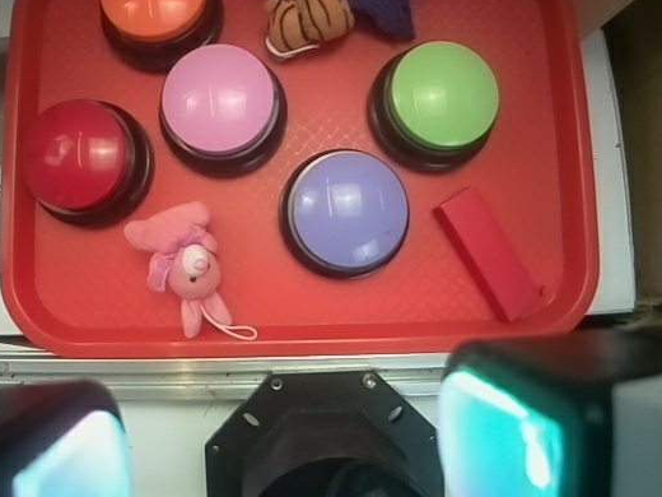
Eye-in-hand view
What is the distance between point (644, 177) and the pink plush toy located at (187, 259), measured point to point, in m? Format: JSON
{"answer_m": 0.332}

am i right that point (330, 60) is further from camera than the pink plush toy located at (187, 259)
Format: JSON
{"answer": true}

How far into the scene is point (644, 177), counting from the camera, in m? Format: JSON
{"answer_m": 0.316}

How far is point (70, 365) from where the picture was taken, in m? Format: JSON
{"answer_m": 0.265}

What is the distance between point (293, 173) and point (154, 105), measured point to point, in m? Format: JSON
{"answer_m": 0.111}

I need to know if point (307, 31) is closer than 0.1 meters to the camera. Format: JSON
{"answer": false}

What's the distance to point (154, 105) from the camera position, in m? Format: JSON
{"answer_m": 0.283}

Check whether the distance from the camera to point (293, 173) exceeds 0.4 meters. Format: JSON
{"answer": false}

